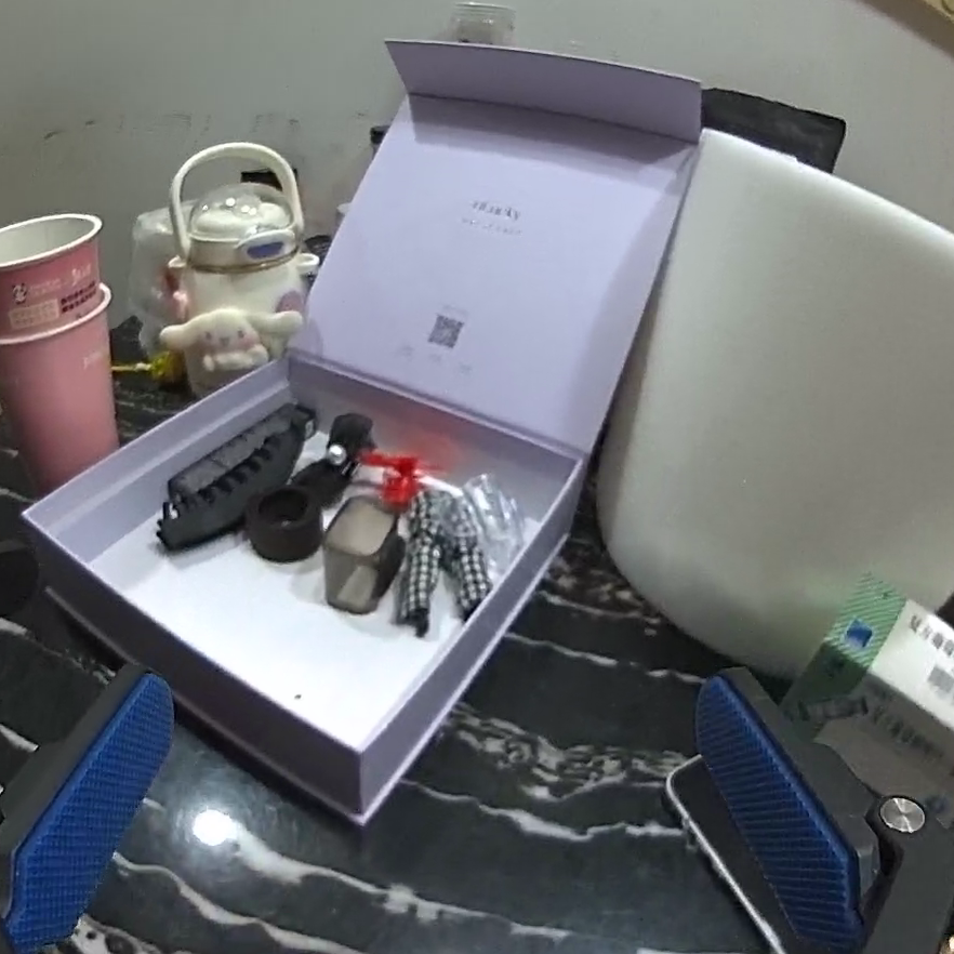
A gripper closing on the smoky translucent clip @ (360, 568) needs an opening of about 0.040 metres.
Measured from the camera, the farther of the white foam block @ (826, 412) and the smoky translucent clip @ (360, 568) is the smoky translucent clip.
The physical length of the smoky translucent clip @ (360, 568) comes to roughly 0.062 metres.
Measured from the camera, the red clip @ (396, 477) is 0.408 metres away.
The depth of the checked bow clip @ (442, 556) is 0.363 metres.
